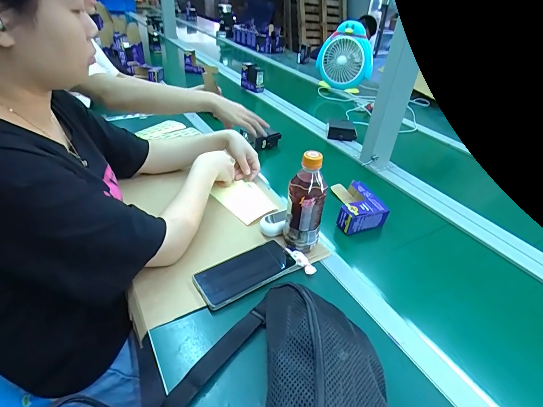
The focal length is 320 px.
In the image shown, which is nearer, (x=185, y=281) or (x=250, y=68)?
(x=185, y=281)

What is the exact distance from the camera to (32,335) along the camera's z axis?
0.470 m

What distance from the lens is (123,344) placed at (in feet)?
1.788

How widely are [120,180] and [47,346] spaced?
1.207 feet

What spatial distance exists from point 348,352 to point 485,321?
607mm

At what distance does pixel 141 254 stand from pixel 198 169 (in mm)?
210

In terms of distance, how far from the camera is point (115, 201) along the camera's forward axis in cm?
45.6

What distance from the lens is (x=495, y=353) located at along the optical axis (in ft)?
2.483

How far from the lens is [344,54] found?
1399 millimetres

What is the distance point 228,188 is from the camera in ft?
2.411

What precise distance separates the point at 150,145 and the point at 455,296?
85.8cm

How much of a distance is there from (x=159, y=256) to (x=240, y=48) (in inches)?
83.17

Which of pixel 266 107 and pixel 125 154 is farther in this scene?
pixel 266 107

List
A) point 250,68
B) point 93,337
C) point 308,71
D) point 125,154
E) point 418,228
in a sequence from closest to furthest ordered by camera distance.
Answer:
point 93,337 < point 125,154 < point 418,228 < point 250,68 < point 308,71

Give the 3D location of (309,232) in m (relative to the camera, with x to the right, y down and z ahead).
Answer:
(0.065, 0.049, 0.543)

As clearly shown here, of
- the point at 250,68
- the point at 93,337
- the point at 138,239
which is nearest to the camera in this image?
the point at 138,239

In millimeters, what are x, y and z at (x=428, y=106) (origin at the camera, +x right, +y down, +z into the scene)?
(661, -409, 1340)

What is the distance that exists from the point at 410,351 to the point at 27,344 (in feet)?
1.820

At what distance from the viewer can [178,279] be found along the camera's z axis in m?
0.530

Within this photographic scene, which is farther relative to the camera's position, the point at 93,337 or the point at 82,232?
the point at 93,337

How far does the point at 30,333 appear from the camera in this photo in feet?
1.534

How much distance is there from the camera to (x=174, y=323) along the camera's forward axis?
0.452 m

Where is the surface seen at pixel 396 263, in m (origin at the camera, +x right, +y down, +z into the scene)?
(0.365, 0.176, 0.931)
